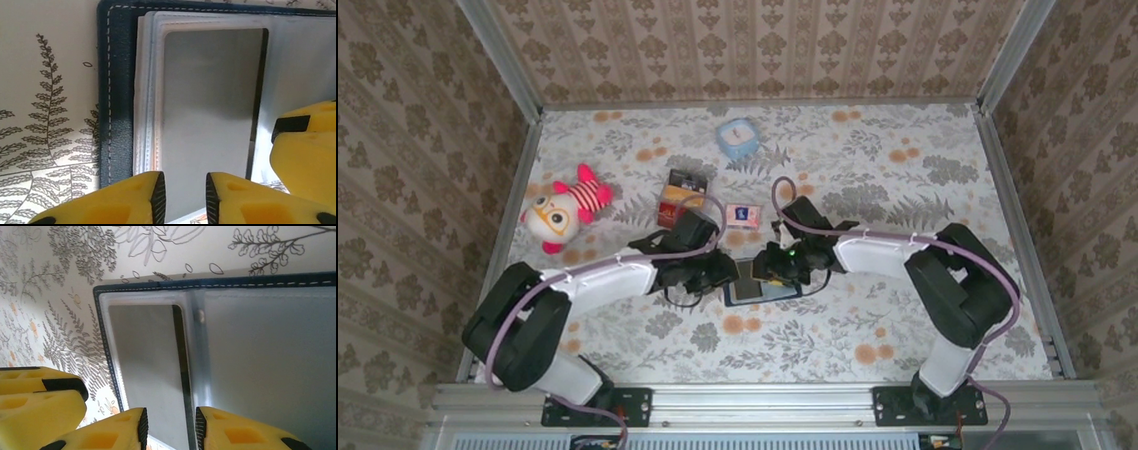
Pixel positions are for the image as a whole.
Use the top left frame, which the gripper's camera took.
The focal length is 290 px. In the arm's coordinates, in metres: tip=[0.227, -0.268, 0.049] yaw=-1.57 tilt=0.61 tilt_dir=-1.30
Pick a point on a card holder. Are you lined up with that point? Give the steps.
Card holder: at (116, 87)
Spot straight below the gripper: (147, 148)
Error right in the image: about -0.010 m
Error up in the image: about 0.027 m
Image right, in the arm's axes = (cos(yaw), sin(yaw)) = (cos(-1.57), sin(-1.57)) = (0.001, -1.000)
Image up, in the arm's axes = (-sin(yaw), cos(yaw)) = (1.000, 0.001)
Move = error right * image right + error up * image up = -0.010 * (0.001, -1.000) + 0.027 * (1.000, 0.001) = (0.027, 0.010) m
Goal = tip + move = (0.227, -0.268) + (0.027, 0.010) = (0.254, -0.258) m
Length of the move = sqrt(0.027^2 + 0.010^2) = 0.029 m
Lined up (within 0.02 m)? 0.029 >= 0.02, so no
